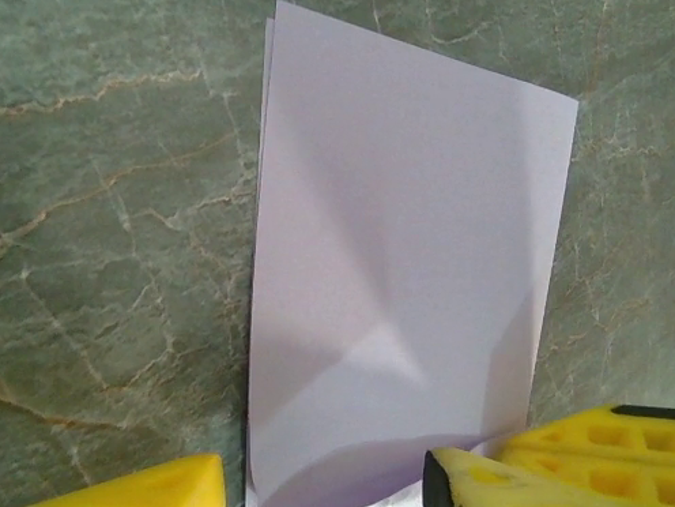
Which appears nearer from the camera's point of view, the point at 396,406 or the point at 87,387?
the point at 87,387

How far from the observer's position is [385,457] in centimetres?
13.0

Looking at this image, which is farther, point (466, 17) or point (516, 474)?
point (466, 17)

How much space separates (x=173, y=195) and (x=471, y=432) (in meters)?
0.11

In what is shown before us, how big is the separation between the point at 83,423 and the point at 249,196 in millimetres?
47

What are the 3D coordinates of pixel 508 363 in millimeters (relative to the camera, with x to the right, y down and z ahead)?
(49, 32, 155)

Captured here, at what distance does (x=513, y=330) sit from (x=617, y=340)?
66 mm

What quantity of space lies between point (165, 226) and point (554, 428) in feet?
0.40

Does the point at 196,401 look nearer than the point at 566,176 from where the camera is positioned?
Yes

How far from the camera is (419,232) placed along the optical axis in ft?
0.41

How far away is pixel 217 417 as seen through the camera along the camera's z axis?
0.326 ft

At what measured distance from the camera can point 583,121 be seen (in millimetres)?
158

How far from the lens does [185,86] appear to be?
0.285ft

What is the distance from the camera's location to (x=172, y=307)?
0.09 meters

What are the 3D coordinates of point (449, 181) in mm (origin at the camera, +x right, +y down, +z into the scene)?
(26, -17, 128)

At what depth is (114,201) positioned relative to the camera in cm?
8.3

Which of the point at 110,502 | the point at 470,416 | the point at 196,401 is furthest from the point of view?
the point at 470,416

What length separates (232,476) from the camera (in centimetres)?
10.3

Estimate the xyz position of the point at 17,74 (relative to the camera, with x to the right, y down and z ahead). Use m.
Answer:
(-0.044, -0.025, 0.072)

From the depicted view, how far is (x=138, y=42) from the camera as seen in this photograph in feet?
0.27

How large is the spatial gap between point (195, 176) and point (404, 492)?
95mm

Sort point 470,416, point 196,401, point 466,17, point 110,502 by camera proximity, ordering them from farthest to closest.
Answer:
point 470,416, point 466,17, point 196,401, point 110,502

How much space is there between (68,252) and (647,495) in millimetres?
135
